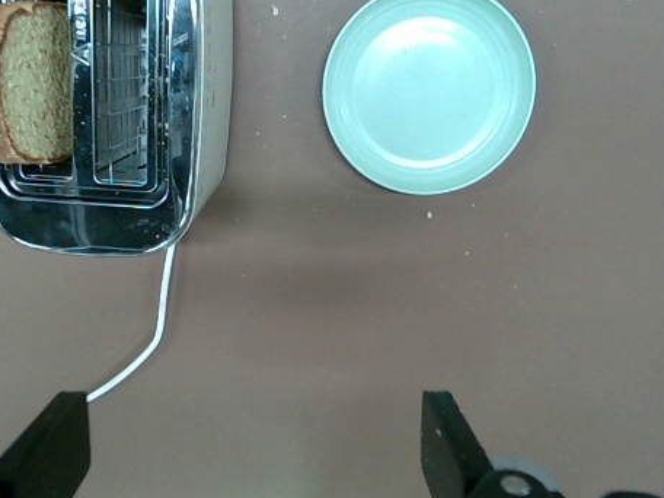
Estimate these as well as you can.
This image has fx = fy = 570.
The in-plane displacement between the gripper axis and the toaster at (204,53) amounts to 2.0 in left and 5.3 in up.
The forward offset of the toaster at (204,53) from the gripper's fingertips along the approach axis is 9.1 in.
